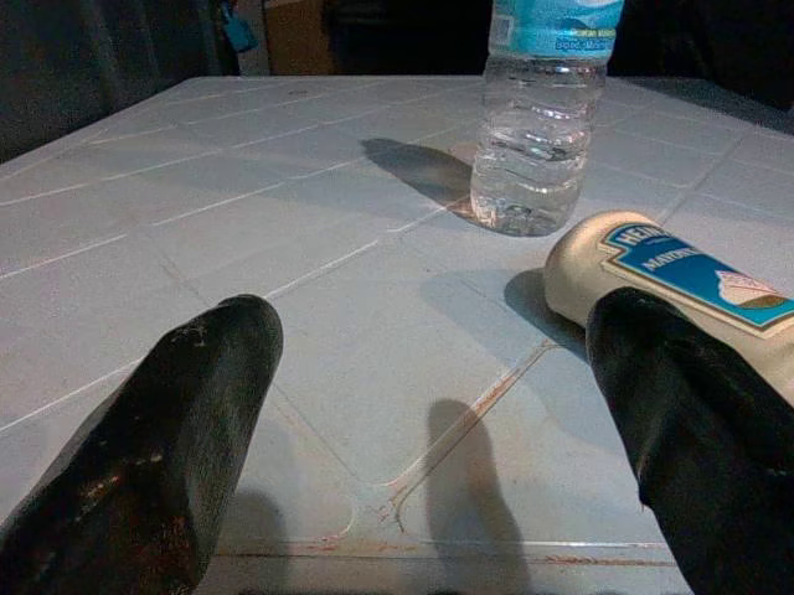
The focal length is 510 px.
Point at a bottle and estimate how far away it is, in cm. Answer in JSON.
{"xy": [550, 46], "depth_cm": 22.9}
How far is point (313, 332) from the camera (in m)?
0.210
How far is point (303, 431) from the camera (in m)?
0.165
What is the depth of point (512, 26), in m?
0.234
